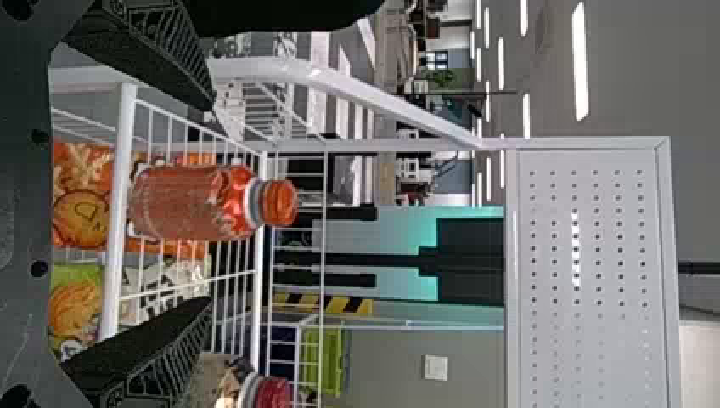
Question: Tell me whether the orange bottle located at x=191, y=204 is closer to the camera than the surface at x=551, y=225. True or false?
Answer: true

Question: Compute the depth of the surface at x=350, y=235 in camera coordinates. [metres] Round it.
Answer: 2.2 m

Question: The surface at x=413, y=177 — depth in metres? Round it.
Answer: 8.3 m

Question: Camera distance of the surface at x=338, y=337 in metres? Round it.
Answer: 1.8 m

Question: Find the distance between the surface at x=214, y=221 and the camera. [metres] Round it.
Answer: 0.3 m

